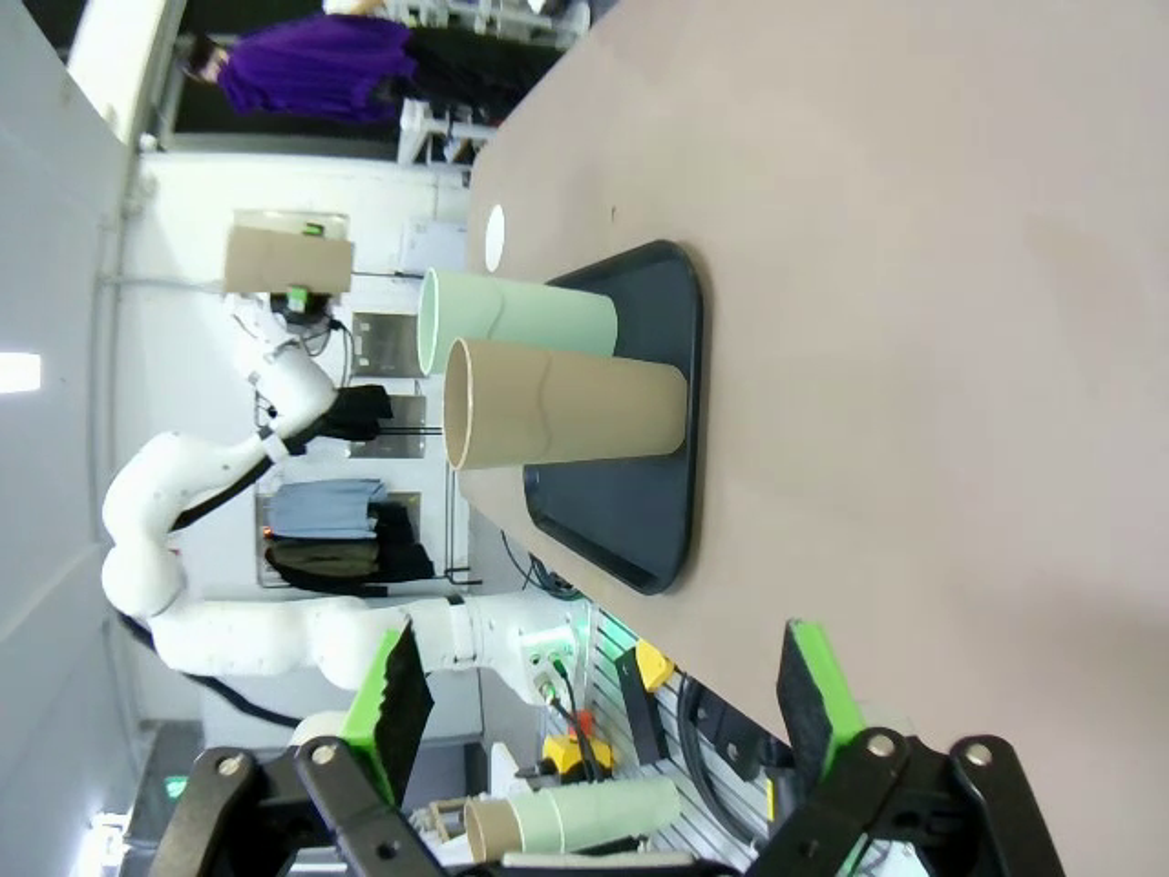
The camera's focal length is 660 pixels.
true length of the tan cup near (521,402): 168mm
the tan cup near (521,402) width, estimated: 70mm
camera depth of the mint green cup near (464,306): 486mm
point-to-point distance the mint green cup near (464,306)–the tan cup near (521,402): 137mm
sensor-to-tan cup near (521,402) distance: 392mm
